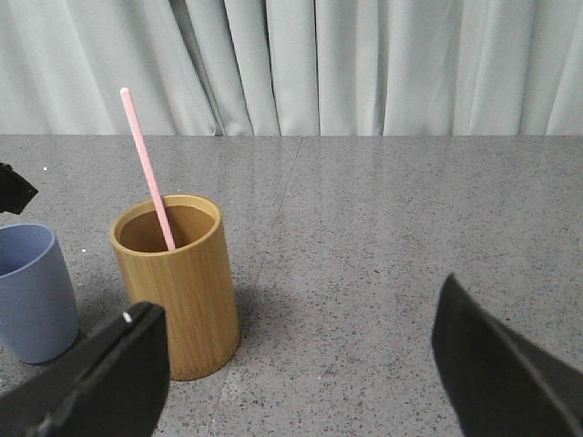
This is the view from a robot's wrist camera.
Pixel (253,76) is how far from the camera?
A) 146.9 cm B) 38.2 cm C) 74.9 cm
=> C
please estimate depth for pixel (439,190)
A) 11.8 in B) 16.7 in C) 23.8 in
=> C
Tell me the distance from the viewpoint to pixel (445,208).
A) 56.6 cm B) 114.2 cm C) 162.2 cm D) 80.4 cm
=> A
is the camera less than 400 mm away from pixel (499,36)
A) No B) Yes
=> A
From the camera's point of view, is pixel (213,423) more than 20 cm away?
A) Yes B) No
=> A
